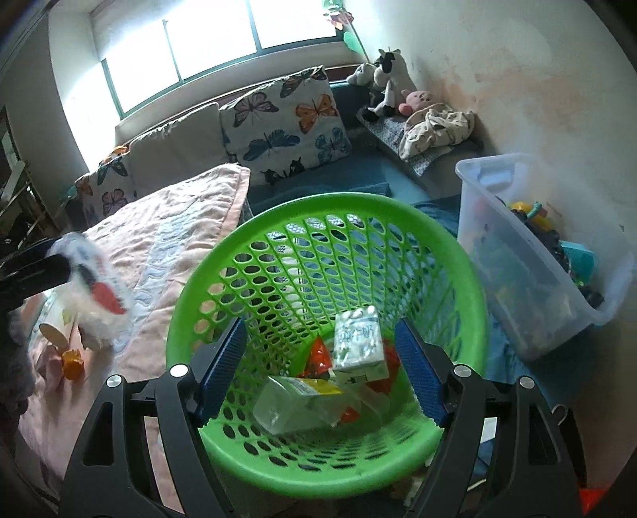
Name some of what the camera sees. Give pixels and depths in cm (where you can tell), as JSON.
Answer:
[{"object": "round disc", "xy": [54, 335]}, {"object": "milk carton", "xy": [358, 343]}, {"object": "clear plastic box", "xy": [295, 407]}, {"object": "basket", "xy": [331, 203], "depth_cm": 26.0}]

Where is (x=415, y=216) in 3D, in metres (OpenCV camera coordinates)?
(0.085, -0.037, 0.207)

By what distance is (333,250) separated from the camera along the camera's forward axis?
29.1 centimetres

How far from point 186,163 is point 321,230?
1058mm

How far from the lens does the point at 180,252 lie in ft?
1.048

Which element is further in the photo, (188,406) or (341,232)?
(341,232)

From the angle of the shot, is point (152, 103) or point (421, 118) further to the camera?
point (152, 103)

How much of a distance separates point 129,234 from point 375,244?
1.590 feet

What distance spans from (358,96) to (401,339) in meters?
1.290

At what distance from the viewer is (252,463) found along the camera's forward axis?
0.112 metres

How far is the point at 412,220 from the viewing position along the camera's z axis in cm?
21.0

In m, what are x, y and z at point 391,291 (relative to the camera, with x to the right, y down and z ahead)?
(0.087, 0.042, 0.291)

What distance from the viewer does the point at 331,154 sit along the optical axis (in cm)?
109.5

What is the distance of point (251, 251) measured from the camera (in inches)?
10.57

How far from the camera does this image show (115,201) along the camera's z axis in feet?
3.254

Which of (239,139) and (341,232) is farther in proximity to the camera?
(239,139)

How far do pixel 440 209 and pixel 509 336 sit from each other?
0.462 metres

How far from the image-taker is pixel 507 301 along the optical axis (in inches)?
15.16
